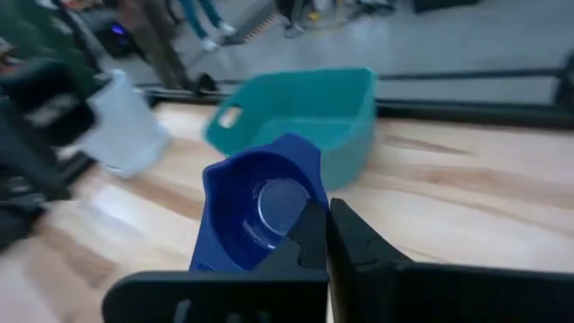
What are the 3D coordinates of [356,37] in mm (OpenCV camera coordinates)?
(554, -1054, 2415)

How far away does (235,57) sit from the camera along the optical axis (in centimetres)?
298.9

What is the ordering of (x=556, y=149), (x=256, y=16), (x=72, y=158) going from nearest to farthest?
1. (x=556, y=149)
2. (x=72, y=158)
3. (x=256, y=16)

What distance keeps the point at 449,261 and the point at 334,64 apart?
2.192 meters

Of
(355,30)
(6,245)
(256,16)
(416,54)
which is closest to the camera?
(6,245)

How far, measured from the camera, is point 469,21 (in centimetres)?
202.5

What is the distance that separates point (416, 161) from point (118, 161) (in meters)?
0.473

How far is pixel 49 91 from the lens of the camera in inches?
8.36

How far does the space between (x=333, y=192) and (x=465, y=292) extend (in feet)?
1.014

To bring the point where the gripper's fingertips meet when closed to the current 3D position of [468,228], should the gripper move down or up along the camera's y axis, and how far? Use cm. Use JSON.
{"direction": "down", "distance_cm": 4.1}

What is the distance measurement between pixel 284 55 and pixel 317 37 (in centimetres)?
35.4

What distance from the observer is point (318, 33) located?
271.8 centimetres

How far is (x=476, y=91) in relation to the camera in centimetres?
156.1

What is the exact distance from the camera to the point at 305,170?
0.102 m

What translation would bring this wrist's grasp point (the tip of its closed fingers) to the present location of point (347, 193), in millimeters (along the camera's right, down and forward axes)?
(55, 16, 225)

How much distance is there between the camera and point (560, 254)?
0.737 feet

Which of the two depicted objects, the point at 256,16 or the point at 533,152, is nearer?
the point at 533,152

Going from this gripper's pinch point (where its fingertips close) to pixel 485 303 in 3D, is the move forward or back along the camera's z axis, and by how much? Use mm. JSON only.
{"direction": "back", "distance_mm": 75}

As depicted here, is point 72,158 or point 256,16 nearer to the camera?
point 72,158

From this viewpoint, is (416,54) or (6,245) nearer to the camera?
(6,245)

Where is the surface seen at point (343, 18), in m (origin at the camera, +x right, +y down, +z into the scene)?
(0.511, -1.380, 2.747)

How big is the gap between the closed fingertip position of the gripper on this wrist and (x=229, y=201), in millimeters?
34

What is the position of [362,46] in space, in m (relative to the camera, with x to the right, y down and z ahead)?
(0.573, -0.924, 2.281)

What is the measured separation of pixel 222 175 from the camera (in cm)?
10.9

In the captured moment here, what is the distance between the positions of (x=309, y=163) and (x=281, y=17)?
357.7 cm

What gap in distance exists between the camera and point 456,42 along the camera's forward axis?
1914 millimetres

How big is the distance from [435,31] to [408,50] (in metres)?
0.277
